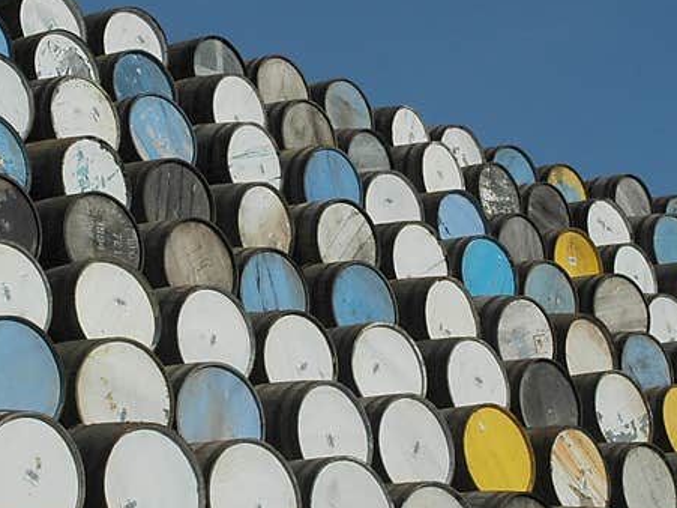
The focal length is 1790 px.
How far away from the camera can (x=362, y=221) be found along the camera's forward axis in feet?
37.7

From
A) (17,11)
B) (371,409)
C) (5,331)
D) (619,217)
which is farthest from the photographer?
(619,217)

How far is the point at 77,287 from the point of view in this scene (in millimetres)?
8731

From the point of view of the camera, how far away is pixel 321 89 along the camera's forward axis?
44.6ft

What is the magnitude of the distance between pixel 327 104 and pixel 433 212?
53.4 inches

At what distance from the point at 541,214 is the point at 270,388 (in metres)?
5.34

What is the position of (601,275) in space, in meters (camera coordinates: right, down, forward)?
(1.92, 0.16, 13.28)

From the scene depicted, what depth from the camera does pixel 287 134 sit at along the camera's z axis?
40.3 feet

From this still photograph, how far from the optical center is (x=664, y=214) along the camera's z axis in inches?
614

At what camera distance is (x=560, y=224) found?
14.4 meters

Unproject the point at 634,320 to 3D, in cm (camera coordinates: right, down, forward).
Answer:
(217, 49, 1333)

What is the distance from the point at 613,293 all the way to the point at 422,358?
3.10 meters

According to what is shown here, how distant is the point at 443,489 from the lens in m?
9.25

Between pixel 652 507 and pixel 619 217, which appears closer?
pixel 652 507

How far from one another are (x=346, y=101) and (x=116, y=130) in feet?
10.8

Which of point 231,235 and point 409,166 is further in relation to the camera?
point 409,166

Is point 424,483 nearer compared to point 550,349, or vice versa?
point 424,483

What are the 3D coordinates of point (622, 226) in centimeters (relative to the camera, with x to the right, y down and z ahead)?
(234, -23, 1497)

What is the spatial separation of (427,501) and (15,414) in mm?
2645

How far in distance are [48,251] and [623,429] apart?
428 cm

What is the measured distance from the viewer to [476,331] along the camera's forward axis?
37.8 ft

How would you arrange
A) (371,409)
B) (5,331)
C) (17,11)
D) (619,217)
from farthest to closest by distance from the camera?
(619,217) > (17,11) > (371,409) > (5,331)

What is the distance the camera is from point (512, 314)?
11773 mm
